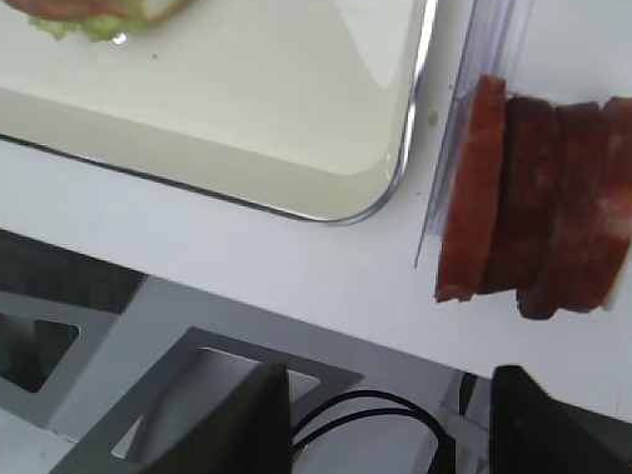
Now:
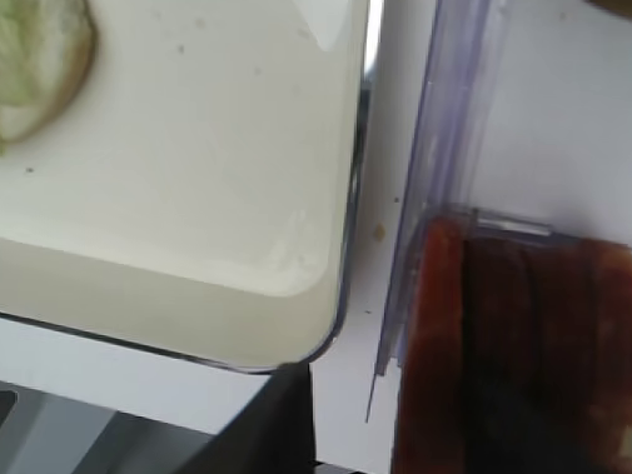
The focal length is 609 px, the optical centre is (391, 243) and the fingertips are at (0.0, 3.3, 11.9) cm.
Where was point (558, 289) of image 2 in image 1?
[581, 119]
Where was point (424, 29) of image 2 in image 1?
out of view
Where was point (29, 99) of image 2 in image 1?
out of view
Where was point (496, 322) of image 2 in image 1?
[530, 140]
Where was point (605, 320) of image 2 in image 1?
[615, 135]
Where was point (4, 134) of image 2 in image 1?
[146, 13]
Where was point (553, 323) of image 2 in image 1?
[575, 140]
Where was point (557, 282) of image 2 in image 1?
[580, 115]
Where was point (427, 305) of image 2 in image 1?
[477, 120]
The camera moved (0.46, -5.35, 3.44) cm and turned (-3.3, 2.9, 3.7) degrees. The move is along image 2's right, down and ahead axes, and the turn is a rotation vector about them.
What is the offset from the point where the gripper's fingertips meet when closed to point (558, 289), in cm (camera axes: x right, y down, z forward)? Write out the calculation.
Match in image 1: (581, 119)
Lens distortion: small
With the camera's turn undone = (581, 119) rotated by (3.3, -2.9, -3.7) degrees = (541, 73)
Shift in y = 73 - 289 = -216 px
Pixels from centre = 73 - 243 = -170 px
Depth = (focal length * move down - pixels from centre * move ahead) / shift = (609 * (-5.35) - (-170) * 3.44) / (-216) = (-3258.15 - (-584.8)) / (-216) = -2673.35 / (-216) = 12.4 cm
Right of the camera = (x - centre x) * depth / focal length = (558 - 391) * 12.4 / 609 = 3.4 cm
Down from the camera = (y - centre y) * depth / focal length = (289 - 243) * 12.4 / 609 = 0.9 cm
From the fingertips = (right, down, depth) - fingertips = (3.4, 0.9, 12.4) - (0.0, 3.3, 11.9) = (3.4, -2.4, 0.5) cm
Between the fingers? no
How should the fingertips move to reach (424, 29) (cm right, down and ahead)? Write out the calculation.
Match in image 1: out of view, so can't triangulate
Depth by eye ~ 14.6 cm
Right of the camera = (x - centre x) * depth / focal length = (424 - 391) * 14.6 / 609 = 0.8 cm
Down from the camera = (y - centre y) * depth / focal length = (29 - 243) * 14.6 / 609 = -5.1 cm
From the fingertips = (right, down, depth) - fingertips = (0.8, -5.1, 14.6) - (0.0, 3.3, 11.9) = (0.8, -8.4, 2.7) cm
Between the fingers? no
